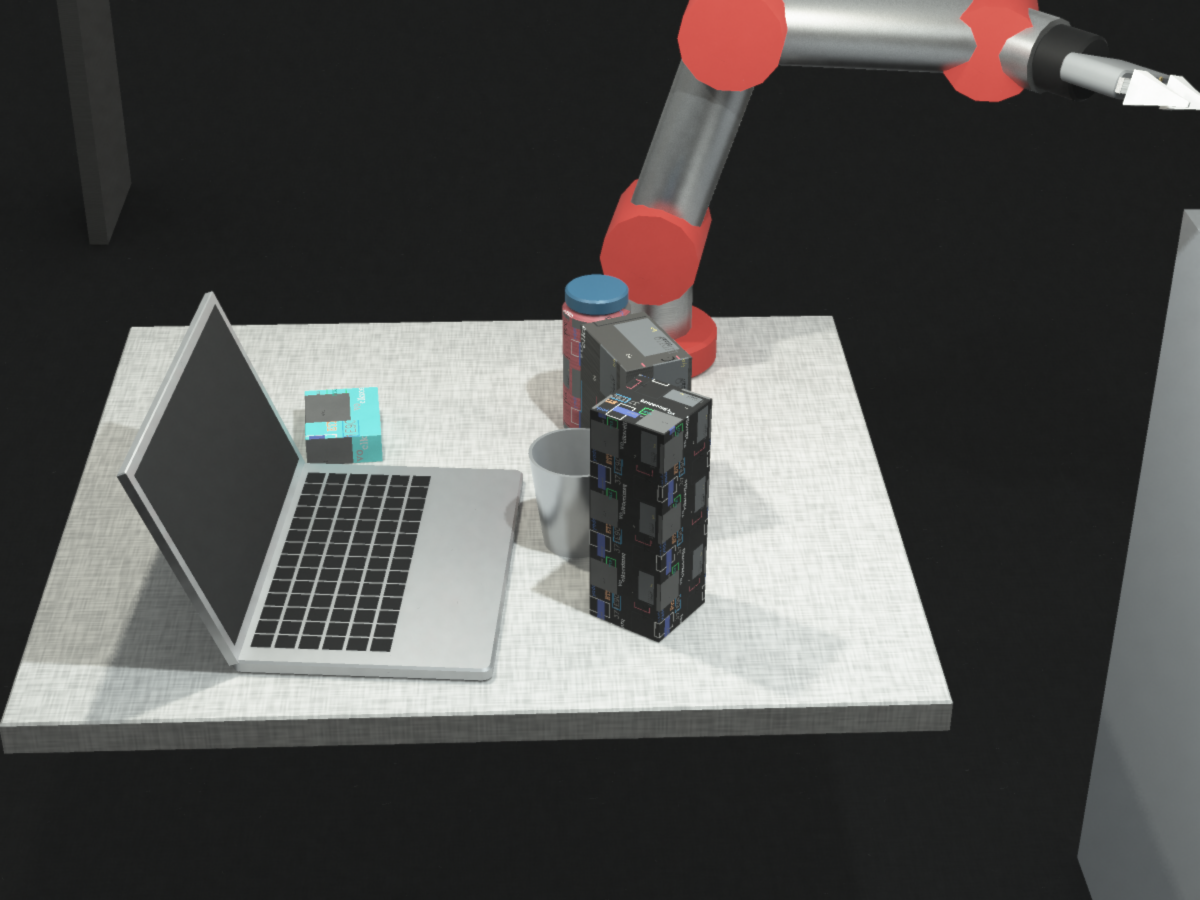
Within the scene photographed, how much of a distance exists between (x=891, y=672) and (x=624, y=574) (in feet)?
0.737

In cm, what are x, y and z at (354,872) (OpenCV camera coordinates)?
(-30.4, 52.3, 253.2)

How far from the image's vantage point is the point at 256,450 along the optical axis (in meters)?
1.760

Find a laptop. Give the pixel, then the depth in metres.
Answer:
(315,533), 1.755 metres

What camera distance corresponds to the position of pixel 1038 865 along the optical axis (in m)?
2.549

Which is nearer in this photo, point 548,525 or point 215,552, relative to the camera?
point 215,552

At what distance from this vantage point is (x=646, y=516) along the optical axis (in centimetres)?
159.1

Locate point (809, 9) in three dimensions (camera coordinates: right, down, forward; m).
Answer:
(0.191, -0.401, 1.862)

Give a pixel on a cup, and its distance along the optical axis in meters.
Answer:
(563, 489), 1.702 meters

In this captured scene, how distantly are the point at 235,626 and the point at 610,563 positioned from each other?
301mm

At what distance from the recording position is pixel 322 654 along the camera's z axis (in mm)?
1608

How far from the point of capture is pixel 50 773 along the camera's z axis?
269.1 cm

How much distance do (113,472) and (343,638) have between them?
14.28 inches

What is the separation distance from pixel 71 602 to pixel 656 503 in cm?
50.0

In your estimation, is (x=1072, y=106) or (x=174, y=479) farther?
(x=1072, y=106)

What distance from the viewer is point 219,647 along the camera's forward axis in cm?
159.4

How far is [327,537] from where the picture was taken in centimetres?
175.0

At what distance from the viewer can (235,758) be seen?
8.922 feet

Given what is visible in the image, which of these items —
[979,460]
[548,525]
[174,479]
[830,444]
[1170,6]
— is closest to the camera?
[174,479]
